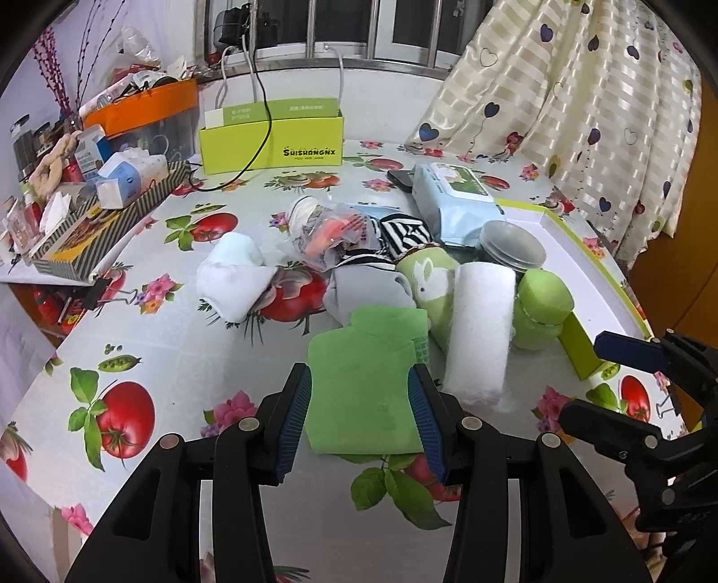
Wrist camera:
| point (276, 204) camera depth | 14 inches |
| camera depth of point (130, 216) | 12 inches |
| which farther point (272, 156) vs point (396, 203) | point (272, 156) |
| point (331, 394) vs point (580, 273) nearer | point (331, 394) |
| point (272, 156) / point (331, 394) distance | 17 inches |
